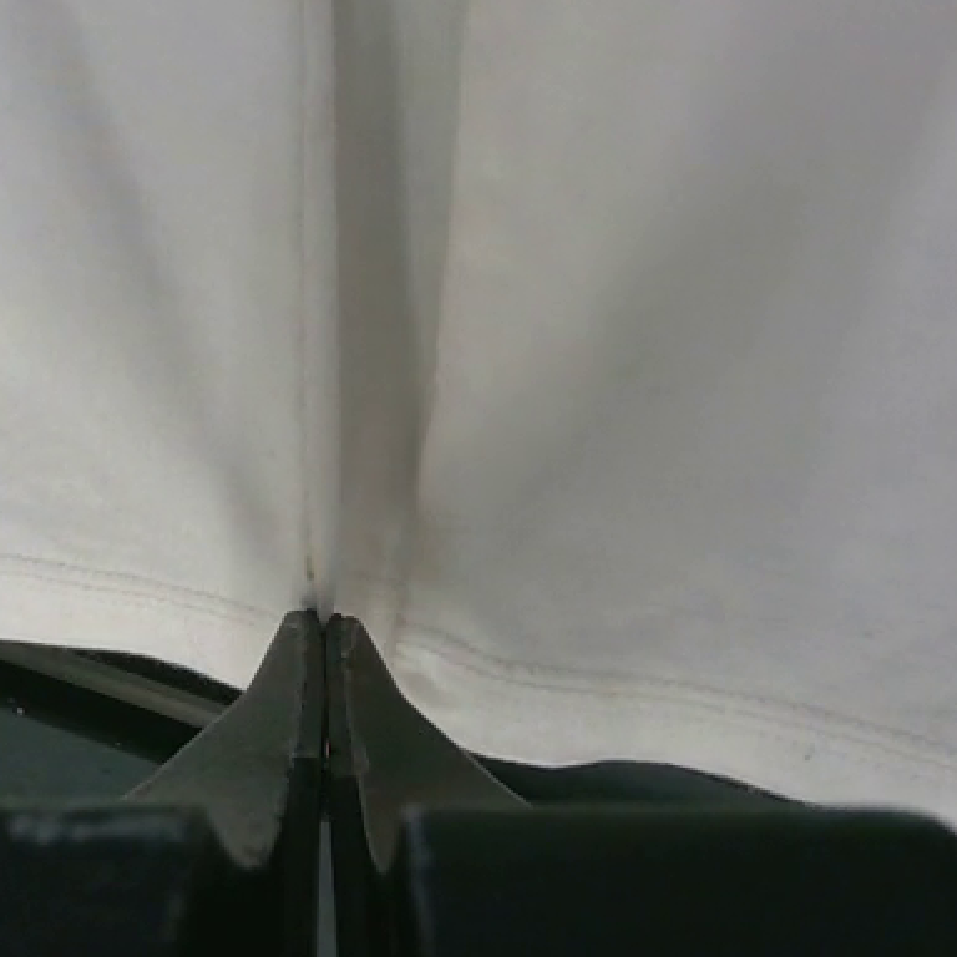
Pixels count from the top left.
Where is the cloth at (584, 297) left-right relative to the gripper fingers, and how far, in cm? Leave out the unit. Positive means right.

+3.4

